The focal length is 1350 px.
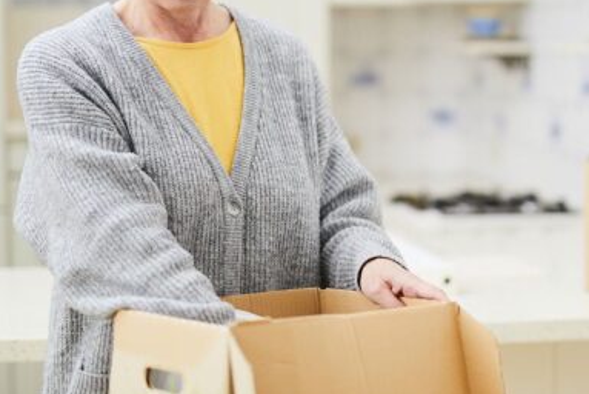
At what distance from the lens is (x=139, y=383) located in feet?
4.15

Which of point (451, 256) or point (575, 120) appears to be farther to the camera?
point (575, 120)

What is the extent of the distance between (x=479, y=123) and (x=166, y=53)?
117 inches

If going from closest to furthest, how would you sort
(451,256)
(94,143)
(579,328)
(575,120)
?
(94,143) < (579,328) < (451,256) < (575,120)

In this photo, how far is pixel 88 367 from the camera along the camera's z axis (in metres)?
1.57

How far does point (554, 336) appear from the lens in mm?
2167

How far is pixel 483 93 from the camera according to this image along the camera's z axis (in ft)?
14.7

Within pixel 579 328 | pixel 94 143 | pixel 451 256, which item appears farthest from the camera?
pixel 451 256

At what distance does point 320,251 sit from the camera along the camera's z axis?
1.72 m

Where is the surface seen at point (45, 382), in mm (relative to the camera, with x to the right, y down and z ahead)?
(-297, 222, 1650)

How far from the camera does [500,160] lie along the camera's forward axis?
4.35m

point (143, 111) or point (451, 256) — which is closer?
point (143, 111)

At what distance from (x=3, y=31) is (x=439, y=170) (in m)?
1.51

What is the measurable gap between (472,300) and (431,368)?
1.02m

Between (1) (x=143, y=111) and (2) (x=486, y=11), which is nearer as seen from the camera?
(1) (x=143, y=111)

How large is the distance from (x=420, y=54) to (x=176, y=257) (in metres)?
3.22

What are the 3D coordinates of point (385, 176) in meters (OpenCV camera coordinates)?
(0.31, -0.07, 4.55)

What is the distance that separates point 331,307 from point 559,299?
2.90 feet

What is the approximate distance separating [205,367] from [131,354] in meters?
0.12

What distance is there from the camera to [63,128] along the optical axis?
4.93 ft

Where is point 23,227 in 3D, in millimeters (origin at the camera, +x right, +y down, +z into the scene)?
(-310, 34, 1579)

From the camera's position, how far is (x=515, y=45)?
3.92m

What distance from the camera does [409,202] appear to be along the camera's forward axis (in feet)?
12.5
